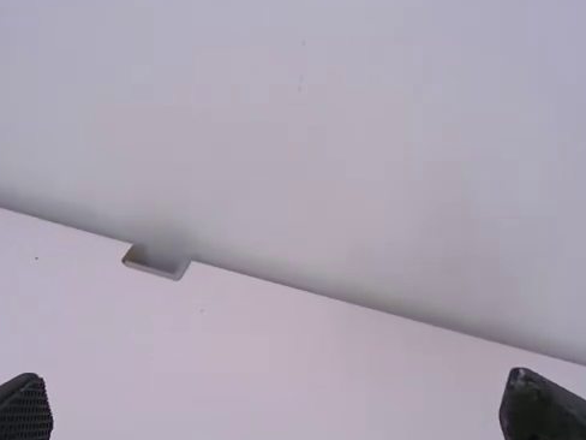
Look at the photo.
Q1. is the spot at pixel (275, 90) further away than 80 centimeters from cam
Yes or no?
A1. No

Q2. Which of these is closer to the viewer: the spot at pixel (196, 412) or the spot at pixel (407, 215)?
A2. The spot at pixel (196, 412)

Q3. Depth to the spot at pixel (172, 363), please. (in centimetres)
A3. 38.7 centimeters

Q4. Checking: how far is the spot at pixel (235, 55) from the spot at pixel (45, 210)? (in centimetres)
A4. 30.8 centimeters

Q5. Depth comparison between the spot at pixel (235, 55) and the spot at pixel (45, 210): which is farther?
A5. The spot at pixel (45, 210)

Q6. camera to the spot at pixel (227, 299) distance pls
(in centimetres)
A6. 44.8 centimeters

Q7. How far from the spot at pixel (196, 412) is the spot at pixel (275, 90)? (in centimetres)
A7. 26.0 centimeters

